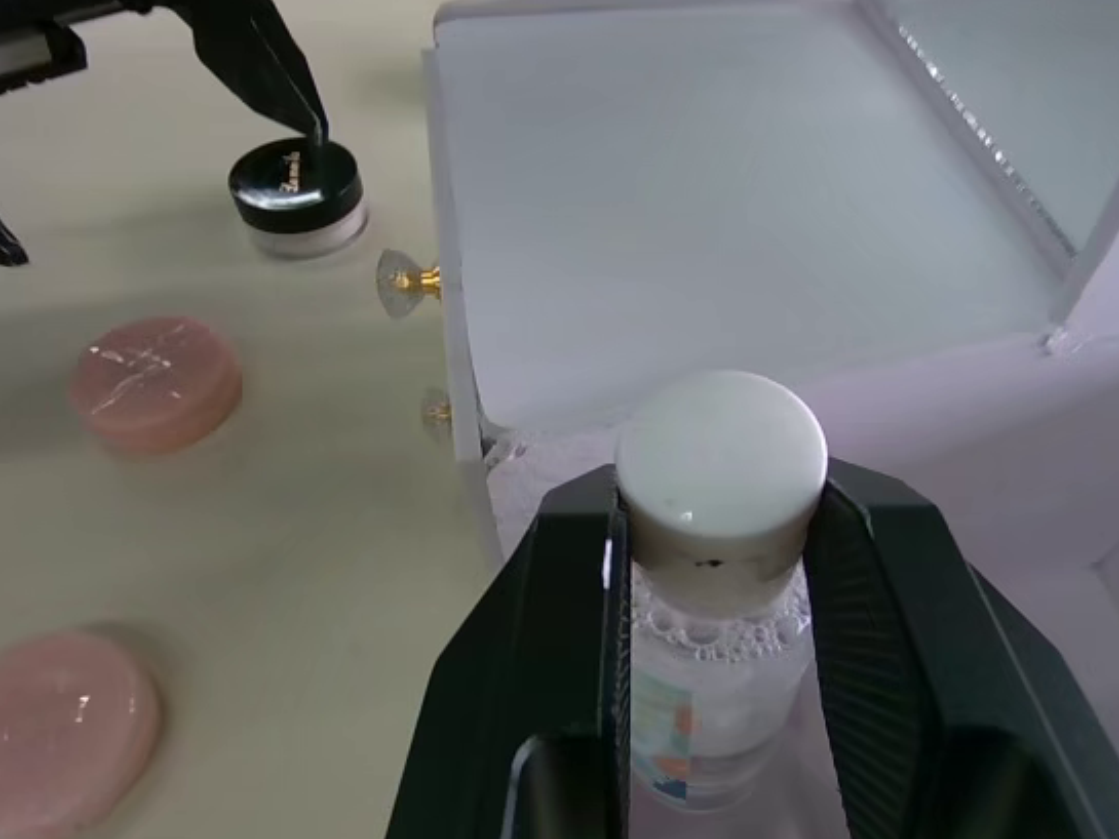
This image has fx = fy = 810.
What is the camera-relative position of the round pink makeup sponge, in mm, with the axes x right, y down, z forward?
-157, 79, 221
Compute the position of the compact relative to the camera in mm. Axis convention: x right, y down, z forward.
-139, -93, 331
